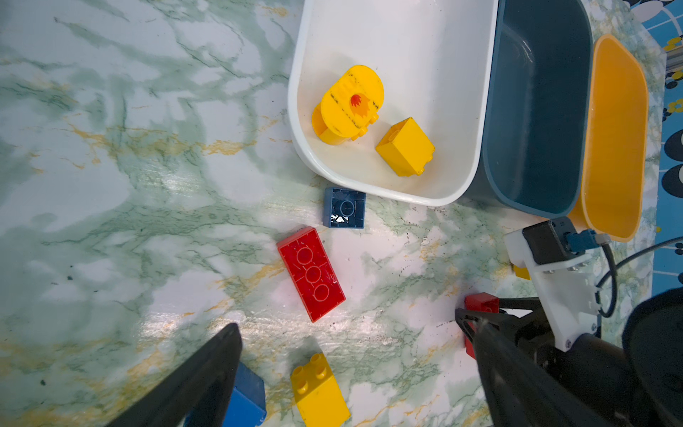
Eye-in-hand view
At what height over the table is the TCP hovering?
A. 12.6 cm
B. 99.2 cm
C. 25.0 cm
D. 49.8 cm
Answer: A
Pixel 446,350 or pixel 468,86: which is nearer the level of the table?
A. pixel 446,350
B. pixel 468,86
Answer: A
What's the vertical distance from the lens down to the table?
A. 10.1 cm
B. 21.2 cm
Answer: B
